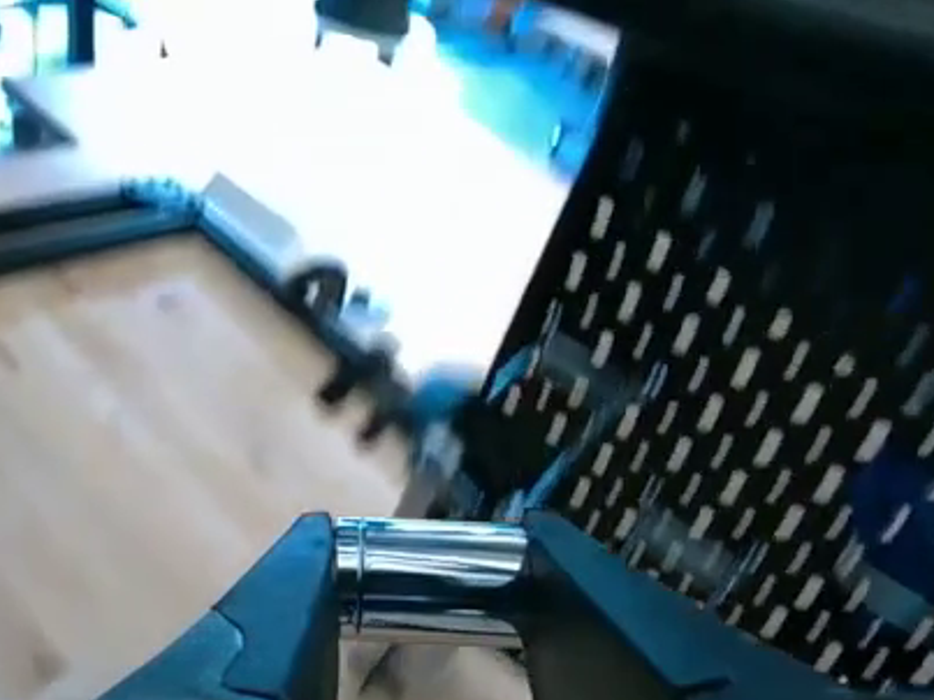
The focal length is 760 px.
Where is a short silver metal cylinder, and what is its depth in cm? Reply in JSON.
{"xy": [427, 569], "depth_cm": 9.6}
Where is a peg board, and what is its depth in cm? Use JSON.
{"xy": [814, 265], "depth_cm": 24.9}
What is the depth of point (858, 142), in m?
0.226
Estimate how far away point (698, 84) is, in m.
0.245
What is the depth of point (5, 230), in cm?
64.8
